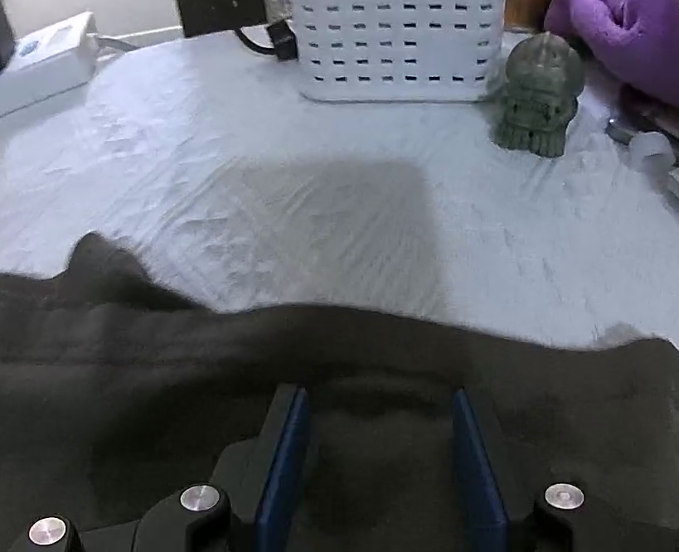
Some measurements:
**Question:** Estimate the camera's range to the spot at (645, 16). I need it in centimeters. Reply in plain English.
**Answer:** It's about 16.6 cm away.

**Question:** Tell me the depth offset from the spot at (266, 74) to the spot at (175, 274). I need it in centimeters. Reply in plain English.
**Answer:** Just about -7.7 cm.

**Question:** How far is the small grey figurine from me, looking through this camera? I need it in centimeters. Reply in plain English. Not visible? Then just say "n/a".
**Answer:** 18.2 cm, roughly.

